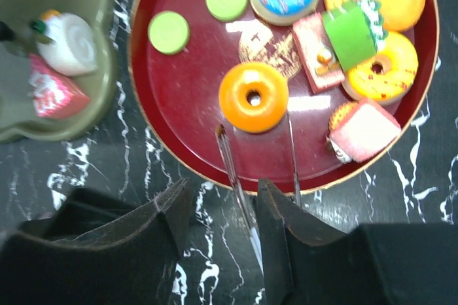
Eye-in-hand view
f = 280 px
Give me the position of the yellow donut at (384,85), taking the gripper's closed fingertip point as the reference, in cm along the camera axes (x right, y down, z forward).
(14.1, -7.7, 10.6)
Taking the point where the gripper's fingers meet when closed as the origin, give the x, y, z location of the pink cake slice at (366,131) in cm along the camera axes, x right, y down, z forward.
(11.1, -3.3, 7.6)
